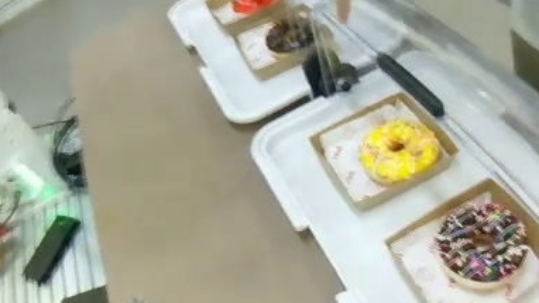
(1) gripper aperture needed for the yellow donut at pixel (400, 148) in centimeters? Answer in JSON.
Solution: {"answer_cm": 9.4}
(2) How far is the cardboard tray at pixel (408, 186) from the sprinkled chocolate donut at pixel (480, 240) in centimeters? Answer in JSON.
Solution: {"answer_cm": 12.1}
